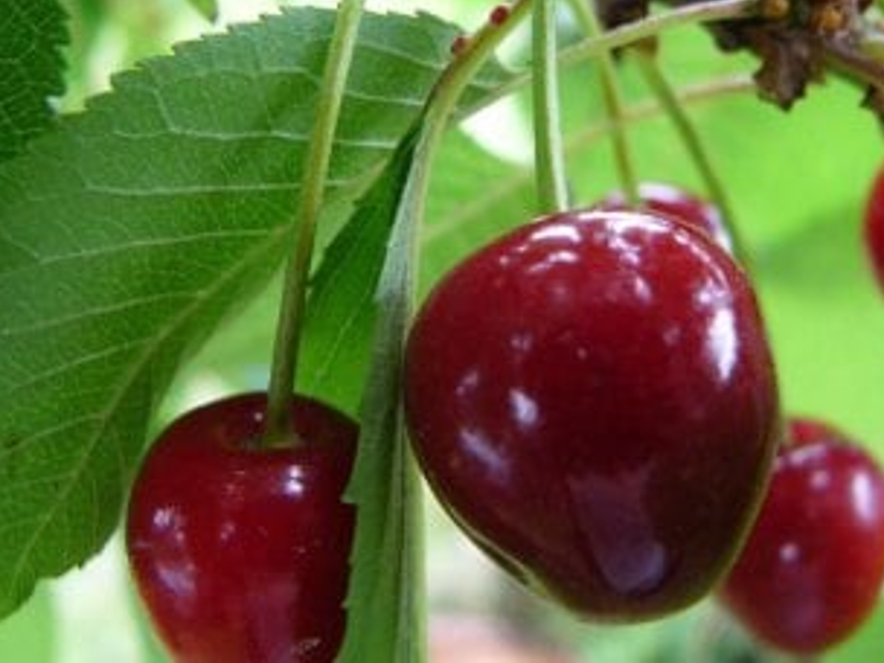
[INFO] width across the red cherry at pixel (597, 408): 0.8 inches
[INFO] the long green stem at pixel (321, 155) / the red cherry at pixel (597, 408) distance: 1.1 inches
